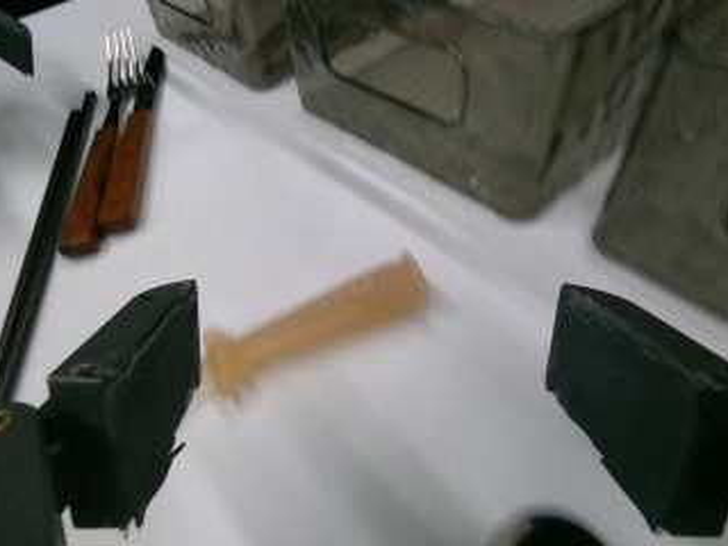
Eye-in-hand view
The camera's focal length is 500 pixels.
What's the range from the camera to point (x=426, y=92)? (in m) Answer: about 0.198 metres
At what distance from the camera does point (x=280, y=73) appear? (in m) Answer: about 0.295 metres
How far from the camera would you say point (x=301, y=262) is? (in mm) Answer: about 201 millimetres
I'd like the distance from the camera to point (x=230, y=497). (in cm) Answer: about 14.3 centimetres
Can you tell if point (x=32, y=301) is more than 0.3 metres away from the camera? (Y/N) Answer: N
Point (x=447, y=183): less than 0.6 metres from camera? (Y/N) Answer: Y
